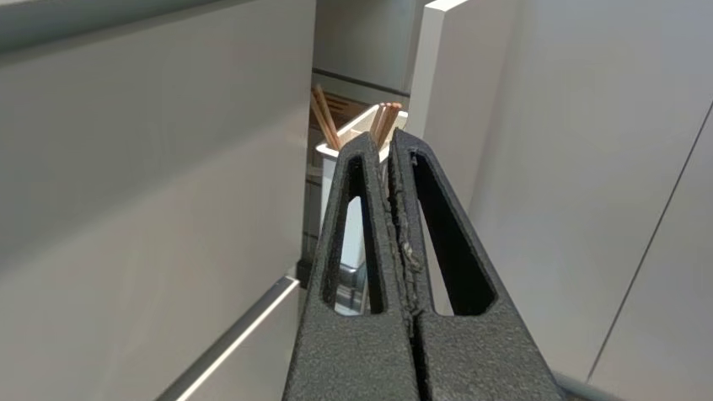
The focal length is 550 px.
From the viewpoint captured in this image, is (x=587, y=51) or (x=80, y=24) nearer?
(x=80, y=24)

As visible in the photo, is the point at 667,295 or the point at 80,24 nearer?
the point at 80,24

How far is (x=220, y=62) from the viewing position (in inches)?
16.67

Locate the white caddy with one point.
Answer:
(329, 181)

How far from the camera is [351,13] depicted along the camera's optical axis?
31.41 inches

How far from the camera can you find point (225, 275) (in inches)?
21.06

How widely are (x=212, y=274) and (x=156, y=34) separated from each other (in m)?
0.237

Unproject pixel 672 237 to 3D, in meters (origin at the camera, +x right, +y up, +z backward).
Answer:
(0.458, -0.054, -0.817)

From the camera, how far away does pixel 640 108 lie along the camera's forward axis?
29.56 inches

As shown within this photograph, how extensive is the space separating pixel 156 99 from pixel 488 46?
0.401 meters

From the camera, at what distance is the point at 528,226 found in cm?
91.9

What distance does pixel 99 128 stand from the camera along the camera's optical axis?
1.129ft

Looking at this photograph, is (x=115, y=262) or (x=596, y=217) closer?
(x=115, y=262)

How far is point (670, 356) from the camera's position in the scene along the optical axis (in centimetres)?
90.4

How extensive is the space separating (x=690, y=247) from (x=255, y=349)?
0.630 metres

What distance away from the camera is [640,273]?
0.867 m

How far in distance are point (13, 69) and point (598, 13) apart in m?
0.685

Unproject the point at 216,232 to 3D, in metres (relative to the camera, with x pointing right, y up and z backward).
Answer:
(-0.128, -0.029, -0.497)
